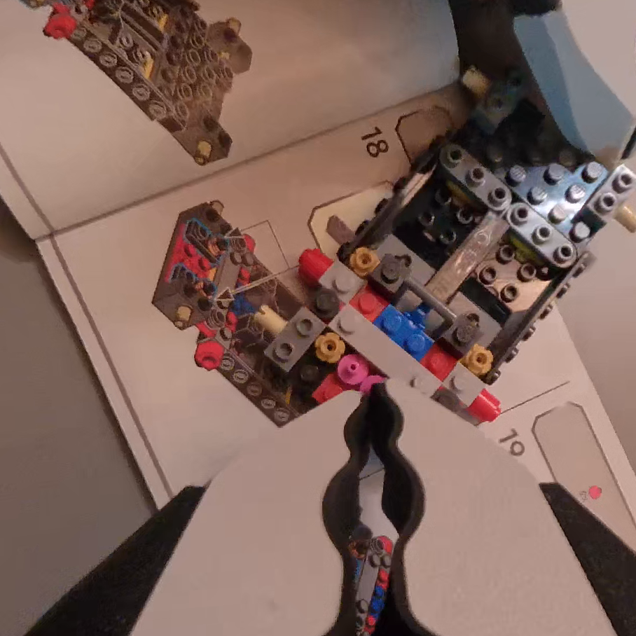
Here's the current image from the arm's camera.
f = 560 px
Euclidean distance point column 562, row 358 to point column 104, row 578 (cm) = 13.7
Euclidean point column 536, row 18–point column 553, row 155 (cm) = 3.8
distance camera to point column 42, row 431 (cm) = 15.6
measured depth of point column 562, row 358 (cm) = 16.3
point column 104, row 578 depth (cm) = 7.6
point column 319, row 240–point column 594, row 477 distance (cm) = 10.6
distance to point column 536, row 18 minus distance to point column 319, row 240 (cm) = -2.9
